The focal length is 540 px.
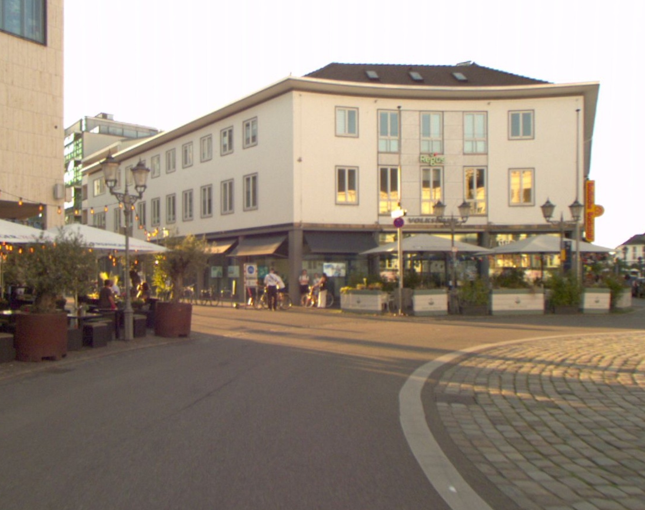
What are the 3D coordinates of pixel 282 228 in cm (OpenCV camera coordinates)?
(-226, -139, 2798)

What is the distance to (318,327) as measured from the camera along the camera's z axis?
56.2 ft

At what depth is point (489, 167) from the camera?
30.6 metres

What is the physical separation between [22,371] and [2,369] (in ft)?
1.17

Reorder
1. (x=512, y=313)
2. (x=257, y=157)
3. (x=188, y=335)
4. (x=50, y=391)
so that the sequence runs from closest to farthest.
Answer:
(x=50, y=391), (x=188, y=335), (x=512, y=313), (x=257, y=157)

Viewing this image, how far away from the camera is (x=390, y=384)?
844 cm

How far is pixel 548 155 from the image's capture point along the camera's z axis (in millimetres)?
30708

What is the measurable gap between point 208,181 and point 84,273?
23.9 meters

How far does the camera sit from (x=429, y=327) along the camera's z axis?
1759cm

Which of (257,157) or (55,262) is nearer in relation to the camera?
(55,262)

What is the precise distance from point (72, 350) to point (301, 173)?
59.8ft

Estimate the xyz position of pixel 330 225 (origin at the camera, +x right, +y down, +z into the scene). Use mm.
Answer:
(169, -1462, 28079)

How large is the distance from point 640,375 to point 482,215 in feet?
70.8

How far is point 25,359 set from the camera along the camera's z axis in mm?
9162

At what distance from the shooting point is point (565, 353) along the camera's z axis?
11780 mm

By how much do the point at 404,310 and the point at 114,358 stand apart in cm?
1336

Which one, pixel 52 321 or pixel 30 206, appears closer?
pixel 52 321

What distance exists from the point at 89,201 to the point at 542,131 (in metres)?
44.0

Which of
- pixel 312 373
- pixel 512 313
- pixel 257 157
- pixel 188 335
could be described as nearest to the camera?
pixel 312 373

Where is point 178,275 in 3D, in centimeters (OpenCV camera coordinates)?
(-382, 53, 1357)

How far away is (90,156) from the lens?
54.9m

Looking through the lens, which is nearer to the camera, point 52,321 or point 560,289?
point 52,321

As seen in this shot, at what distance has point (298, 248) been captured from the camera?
2731 centimetres
